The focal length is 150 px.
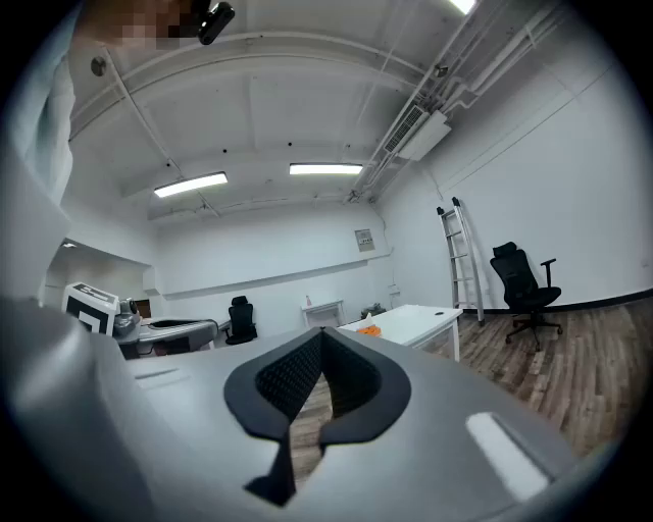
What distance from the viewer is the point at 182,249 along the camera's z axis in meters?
2.48

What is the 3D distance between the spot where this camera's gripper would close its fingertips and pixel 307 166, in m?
2.19

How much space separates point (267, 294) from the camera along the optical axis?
9.201 feet

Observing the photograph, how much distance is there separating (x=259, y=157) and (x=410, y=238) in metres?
3.04

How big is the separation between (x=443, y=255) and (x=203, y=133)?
3.98m

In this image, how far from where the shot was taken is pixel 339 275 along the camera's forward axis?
10.452 feet

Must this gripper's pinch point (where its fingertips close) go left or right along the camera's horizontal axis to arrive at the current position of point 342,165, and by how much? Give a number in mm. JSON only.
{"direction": "right", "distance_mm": 240}

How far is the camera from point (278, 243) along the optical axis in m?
2.98

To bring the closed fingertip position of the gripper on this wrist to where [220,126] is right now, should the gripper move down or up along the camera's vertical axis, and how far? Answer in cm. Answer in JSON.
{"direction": "up", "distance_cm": 171.2}

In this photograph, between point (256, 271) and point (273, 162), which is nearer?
point (273, 162)

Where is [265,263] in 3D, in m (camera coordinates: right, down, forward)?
(-1.156, 0.163, 2.848)

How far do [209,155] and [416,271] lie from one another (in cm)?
411.2

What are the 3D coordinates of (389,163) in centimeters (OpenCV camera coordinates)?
(117.3, -169.7, 249.7)

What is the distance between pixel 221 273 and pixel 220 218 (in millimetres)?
1144

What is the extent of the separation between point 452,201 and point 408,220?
104.6 cm

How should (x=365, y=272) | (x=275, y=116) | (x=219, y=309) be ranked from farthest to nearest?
(x=365, y=272) → (x=219, y=309) → (x=275, y=116)

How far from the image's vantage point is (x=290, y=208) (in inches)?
124.95

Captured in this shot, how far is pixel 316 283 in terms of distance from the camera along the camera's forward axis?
3.05 meters

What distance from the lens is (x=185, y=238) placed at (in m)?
2.53

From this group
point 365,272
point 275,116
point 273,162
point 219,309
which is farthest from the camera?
point 365,272

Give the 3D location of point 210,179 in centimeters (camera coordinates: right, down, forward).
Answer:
(-148.0, -96.7, 159.4)

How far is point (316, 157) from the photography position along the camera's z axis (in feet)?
7.74

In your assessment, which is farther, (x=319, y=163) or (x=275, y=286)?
(x=275, y=286)

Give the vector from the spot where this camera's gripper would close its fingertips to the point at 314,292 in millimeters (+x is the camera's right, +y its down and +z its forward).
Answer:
(-215, 685, 2907)

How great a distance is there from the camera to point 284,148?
2.06 meters

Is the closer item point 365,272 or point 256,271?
point 256,271

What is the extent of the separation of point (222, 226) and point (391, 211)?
11.822 ft
